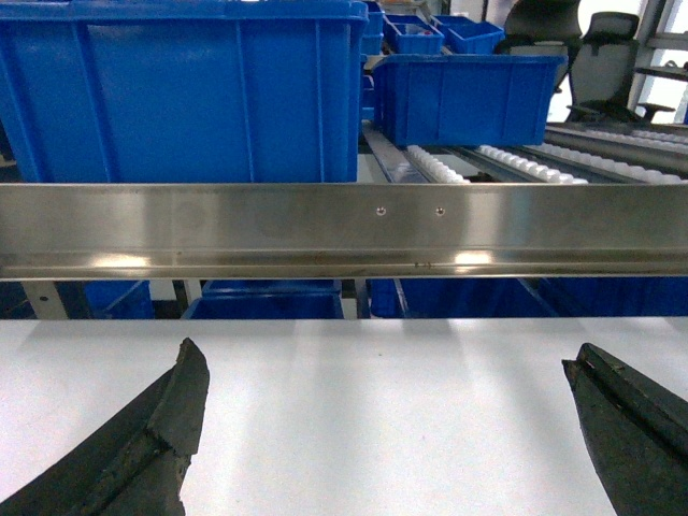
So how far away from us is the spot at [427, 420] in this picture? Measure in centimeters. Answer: Around 40.6 centimeters.
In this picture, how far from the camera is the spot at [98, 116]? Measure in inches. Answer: Around 15.3 inches.
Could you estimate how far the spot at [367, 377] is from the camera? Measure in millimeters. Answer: Around 450 millimeters.
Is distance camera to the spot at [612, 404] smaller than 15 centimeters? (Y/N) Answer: Y.
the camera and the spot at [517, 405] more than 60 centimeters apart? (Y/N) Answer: N.
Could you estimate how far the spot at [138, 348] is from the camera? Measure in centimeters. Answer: Around 48.3 centimeters.
